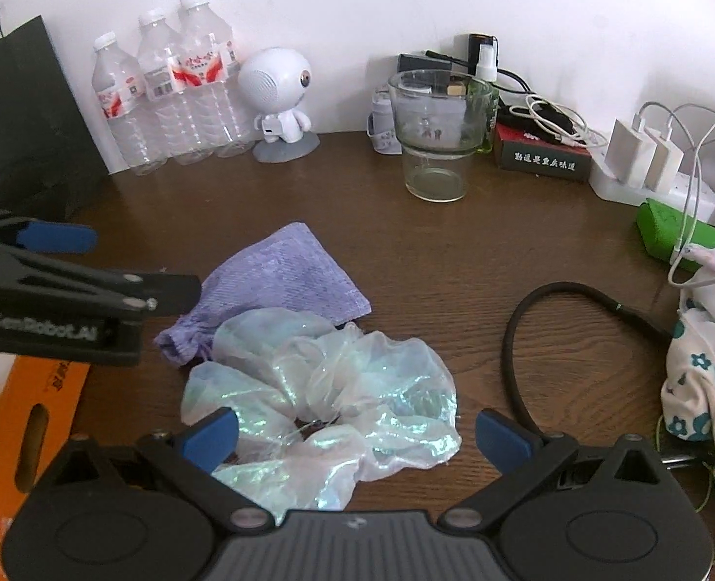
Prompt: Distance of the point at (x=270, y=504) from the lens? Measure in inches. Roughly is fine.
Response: about 5in

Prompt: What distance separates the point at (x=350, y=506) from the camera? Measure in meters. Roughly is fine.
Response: about 0.16m

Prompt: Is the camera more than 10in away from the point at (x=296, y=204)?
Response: yes

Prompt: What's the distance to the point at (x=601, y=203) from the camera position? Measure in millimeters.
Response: about 315mm

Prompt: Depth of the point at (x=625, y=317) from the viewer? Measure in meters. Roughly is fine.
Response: about 0.22m

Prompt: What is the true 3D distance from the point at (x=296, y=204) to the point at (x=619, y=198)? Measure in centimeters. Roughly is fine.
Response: about 34cm

